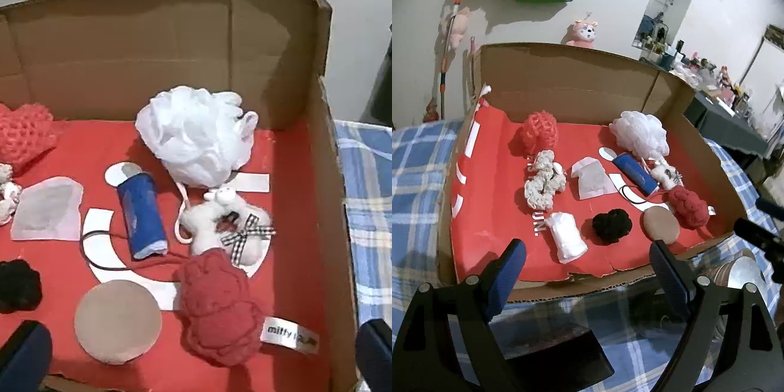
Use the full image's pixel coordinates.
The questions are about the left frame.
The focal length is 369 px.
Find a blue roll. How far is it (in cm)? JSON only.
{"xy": [141, 215], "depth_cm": 25.3}
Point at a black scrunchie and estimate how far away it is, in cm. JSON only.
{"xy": [12, 285], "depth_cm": 20.5}
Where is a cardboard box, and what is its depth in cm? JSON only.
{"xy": [340, 222], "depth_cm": 18.0}
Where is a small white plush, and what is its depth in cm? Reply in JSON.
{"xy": [225, 222], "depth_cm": 25.4}
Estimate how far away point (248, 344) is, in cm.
18.1
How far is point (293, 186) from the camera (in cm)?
27.2
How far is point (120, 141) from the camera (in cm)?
33.6
